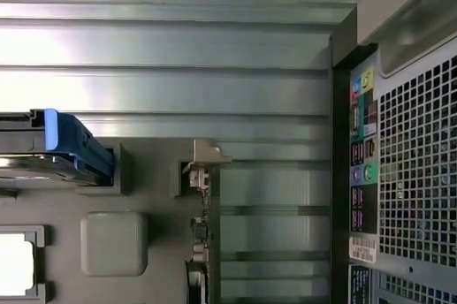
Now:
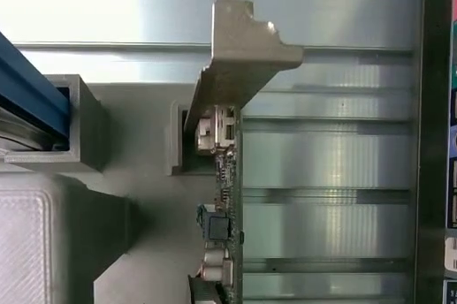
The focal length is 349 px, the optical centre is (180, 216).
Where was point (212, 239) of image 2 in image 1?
[198, 237]
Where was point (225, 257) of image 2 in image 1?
[204, 247]
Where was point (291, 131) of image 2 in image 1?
[252, 168]
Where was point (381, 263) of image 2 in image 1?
[312, 254]
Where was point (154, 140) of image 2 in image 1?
[162, 175]
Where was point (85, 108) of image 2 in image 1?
[122, 160]
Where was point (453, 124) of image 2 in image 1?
[351, 165]
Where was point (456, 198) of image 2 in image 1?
[354, 212]
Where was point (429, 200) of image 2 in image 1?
[338, 213]
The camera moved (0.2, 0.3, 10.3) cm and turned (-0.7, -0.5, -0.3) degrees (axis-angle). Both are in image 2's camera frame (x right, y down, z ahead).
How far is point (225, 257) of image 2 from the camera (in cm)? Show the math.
In image 1: (204, 247)
Lens distortion: small
With the camera's turn undone = (204, 247) rotated by (0.7, 0.5, 0.3) degrees = (207, 243)
Parallax in x = 207 - 225 = -18 px
Pixels from centre = 207 - 180 = 27 px
Depth = (focal length * move right - pixels from centre * move ahead) / parallax = (349 * 0.2 - 27 * 10.3) / (-18) = (69.8 - 278.1) / (-18) = -208.3 / (-18) = 11.6 cm
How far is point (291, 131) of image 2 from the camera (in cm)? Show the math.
In image 1: (252, 168)
Lens distortion: small
With the camera's turn undone = (252, 168) rotated by (0.7, 0.5, 0.3) degrees = (256, 164)
Parallax in x = 256 - 291 = -35 px
Pixels from centre = 256 - 180 = 76 px
Depth = (focal length * move right - pixels from centre * move ahead) / parallax = (349 * 0.2 - 76 * 10.3) / (-35) = (69.8 - 782.8) / (-35) = -713 / (-35) = 20.4 cm
